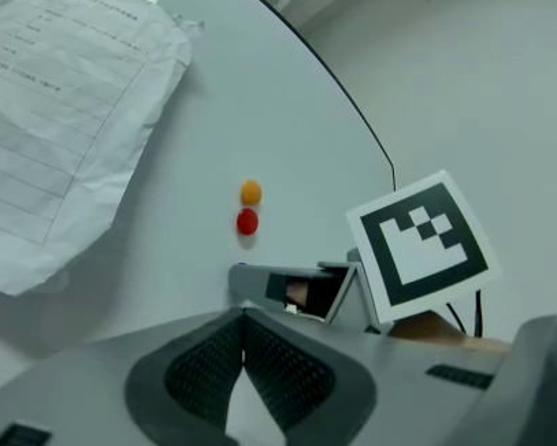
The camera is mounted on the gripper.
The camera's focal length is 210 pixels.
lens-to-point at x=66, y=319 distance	3.8 in
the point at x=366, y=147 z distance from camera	24.0 in
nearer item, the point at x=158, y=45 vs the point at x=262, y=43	The point at x=158, y=45
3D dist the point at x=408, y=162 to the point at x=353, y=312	40.4 in
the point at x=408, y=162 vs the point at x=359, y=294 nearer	The point at x=359, y=294
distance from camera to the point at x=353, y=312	4.3 in
